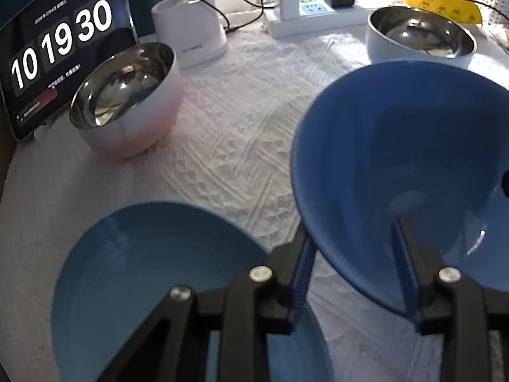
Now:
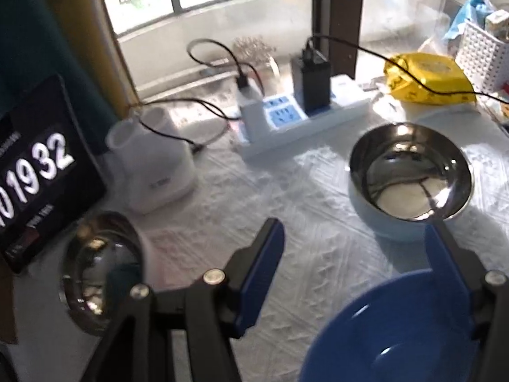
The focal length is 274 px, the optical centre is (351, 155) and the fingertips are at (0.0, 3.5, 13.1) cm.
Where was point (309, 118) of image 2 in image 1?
[335, 11]
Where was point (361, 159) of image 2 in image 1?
[380, 20]
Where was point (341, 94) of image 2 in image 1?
[363, 1]
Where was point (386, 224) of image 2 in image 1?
[398, 53]
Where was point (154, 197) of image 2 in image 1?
[184, 59]
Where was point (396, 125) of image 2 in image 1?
[410, 9]
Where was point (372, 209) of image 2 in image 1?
[386, 39]
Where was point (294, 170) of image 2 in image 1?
[318, 44]
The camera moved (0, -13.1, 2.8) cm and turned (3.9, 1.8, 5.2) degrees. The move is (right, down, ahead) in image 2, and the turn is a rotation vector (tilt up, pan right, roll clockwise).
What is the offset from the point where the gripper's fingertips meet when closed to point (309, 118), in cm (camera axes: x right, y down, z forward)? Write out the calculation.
Match in image 1: (335, 11)
Lens distortion: too large to triangulate
Depth by eye ≈ 33.4 cm
Right of the camera ≈ -5.2 cm
Down from the camera ≈ -4.7 cm
From the fingertips = (right, down, depth) - fingertips = (-5.2, -4.7, 33.4) - (0.0, 3.5, 13.1) = (-5.2, -8.2, 20.3) cm
If I closed now, would that point be between the fingertips? no
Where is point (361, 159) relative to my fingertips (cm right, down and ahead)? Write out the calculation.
Match in image 1: (380, 20)
Lens distortion: too large to triangulate
Depth by eye ≈ 25.3 cm
Right of the camera = (x - centre x) * depth / focal length = (361 - 351) * 25.3 / 274 = 0.9 cm
Down from the camera = (y - centre y) * depth / focal length = (159 - 155) * 25.3 / 274 = 0.4 cm
From the fingertips = (right, down, depth) - fingertips = (0.9, 0.4, 25.3) - (0.0, 3.5, 13.1) = (0.9, -3.1, 12.2) cm
If I closed now, would that point be between the fingertips? no
